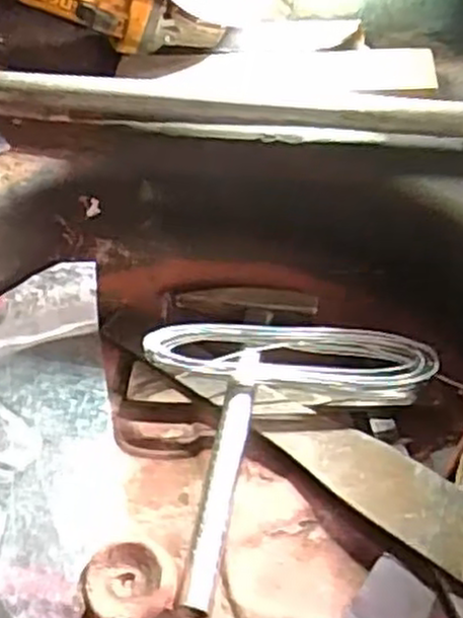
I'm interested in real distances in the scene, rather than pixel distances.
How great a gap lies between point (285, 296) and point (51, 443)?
0.225m

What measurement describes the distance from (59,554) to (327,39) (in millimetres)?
443

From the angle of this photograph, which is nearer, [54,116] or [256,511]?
[256,511]

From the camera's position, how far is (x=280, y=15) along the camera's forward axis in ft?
2.043

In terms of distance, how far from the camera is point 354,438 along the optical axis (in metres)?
0.587

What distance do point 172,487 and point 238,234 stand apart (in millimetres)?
222

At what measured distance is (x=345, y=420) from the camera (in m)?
0.615

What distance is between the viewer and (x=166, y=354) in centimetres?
61.5

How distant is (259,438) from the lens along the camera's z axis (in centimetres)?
59.3

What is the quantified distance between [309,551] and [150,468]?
13.5 cm

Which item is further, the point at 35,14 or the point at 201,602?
the point at 35,14

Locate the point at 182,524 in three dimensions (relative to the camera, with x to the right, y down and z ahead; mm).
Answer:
(-35, 153, 557)

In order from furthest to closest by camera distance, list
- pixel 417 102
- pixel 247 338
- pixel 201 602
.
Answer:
pixel 247 338
pixel 417 102
pixel 201 602

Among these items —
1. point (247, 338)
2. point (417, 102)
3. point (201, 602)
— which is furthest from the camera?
point (247, 338)

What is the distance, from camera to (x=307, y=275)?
2.220 ft

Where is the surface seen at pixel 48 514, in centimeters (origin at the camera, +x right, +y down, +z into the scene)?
(-13.2, 14.8, 56.4)

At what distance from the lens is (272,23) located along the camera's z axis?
24.44 inches

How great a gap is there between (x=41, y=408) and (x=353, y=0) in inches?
16.26

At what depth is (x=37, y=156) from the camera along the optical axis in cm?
60.7

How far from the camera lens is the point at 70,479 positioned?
581 mm

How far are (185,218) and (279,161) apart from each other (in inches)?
3.92

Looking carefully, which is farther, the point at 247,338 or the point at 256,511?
the point at 247,338

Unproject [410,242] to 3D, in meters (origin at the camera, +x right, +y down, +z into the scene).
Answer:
(0.141, -0.053, 0.607)
